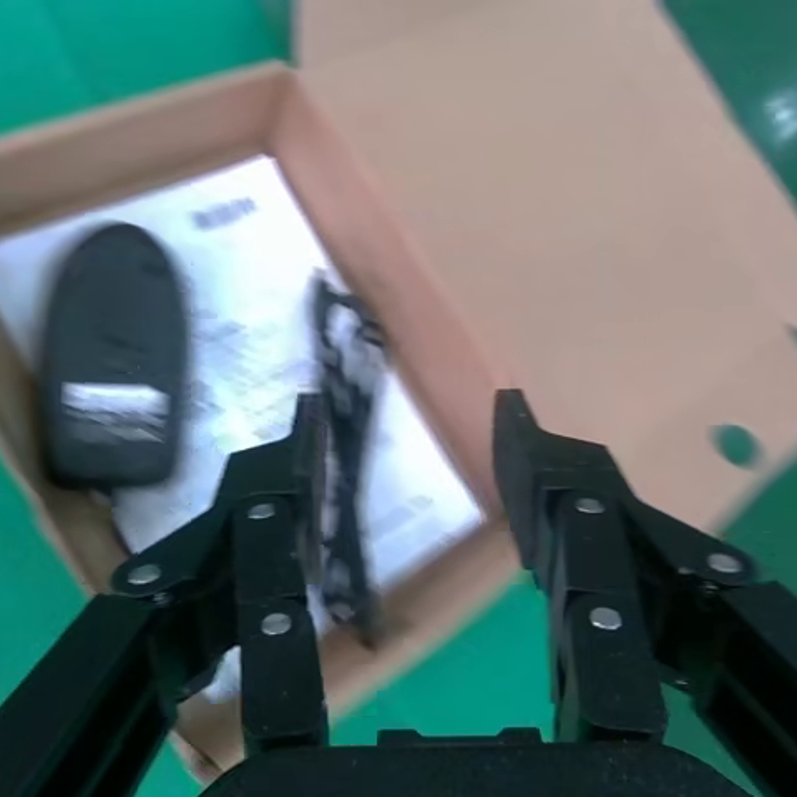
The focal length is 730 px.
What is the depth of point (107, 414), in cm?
27.7
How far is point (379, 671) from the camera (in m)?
0.257
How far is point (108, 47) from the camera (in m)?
0.370
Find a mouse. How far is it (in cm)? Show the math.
Location: (112, 349)
Edges: (109, 492), (118, 223)
Size in pixels = sqrt((118 - 109)^2 + (492 - 223)^2) = 269 px
Physical size ≈ 11.3 cm
Distance = focal length * physical size / size in pixels = 730 * 11.3 / 269 = 30.7 cm
